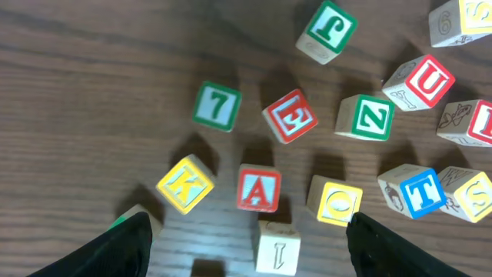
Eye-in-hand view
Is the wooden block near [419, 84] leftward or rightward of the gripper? right
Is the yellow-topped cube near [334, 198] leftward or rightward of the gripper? right
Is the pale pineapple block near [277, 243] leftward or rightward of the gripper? right
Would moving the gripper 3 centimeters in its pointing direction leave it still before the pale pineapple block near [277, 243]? Yes.
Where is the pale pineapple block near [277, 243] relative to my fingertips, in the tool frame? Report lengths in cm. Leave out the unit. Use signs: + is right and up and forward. [2.3, -7.7, 5.9]
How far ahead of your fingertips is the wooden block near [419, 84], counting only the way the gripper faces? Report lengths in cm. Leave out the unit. 11.3
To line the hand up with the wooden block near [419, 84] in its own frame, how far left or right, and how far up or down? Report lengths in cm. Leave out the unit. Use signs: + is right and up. [12.8, 2.7]
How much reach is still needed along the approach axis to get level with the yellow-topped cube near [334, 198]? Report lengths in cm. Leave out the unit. 7.5
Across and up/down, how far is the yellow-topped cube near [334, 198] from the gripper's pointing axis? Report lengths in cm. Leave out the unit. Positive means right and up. [6.4, -4.8]
